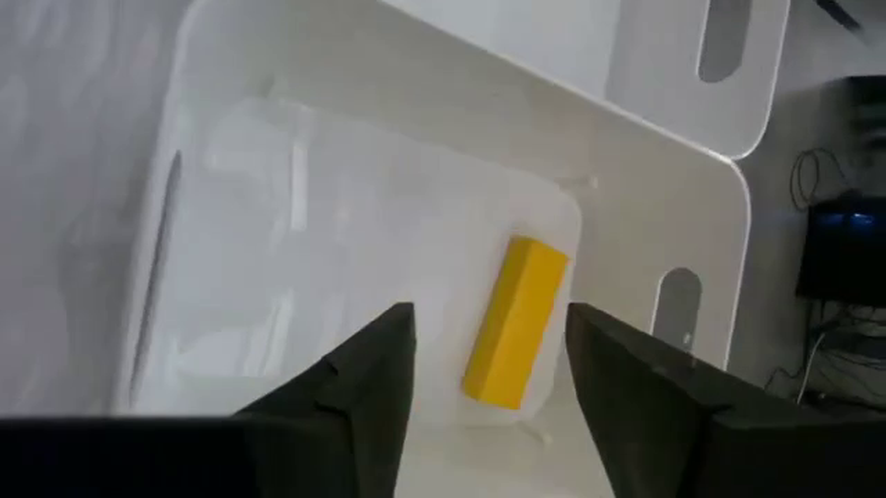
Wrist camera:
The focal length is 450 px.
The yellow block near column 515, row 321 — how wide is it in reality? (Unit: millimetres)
About 30 mm across.

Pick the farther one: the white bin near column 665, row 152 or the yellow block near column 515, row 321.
My answer is the yellow block.

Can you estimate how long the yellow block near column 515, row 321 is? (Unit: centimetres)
About 7.8 cm.

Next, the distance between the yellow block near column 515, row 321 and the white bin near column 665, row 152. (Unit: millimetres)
Somewhere around 93 mm.

